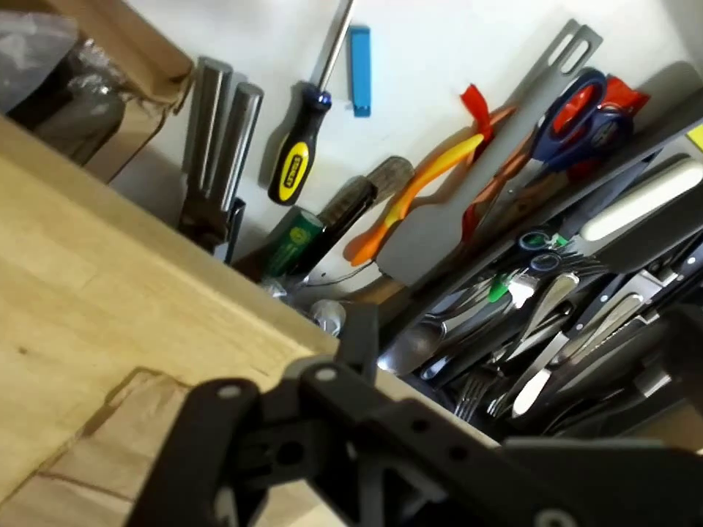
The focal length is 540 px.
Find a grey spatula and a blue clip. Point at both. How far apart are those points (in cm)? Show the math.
Grey spatula: at (422, 244), depth ≈ 46.8 cm
Blue clip: at (359, 35), depth ≈ 37.0 cm
Gap in the image plane ≈ 14.6 cm
Depth gap = 46.8 - 37.0 = 9.8 cm
Distance = sqrt(gap in the image plane^2 + depth gap^2) = sqrt(14.6^2 + 9.8^2) = 17.6 cm
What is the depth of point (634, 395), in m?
0.58
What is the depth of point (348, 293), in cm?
51.3
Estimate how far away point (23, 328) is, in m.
0.27
